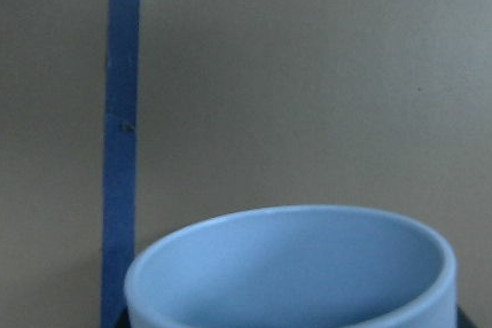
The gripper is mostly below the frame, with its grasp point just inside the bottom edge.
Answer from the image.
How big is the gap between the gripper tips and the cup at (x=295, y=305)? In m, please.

0.012

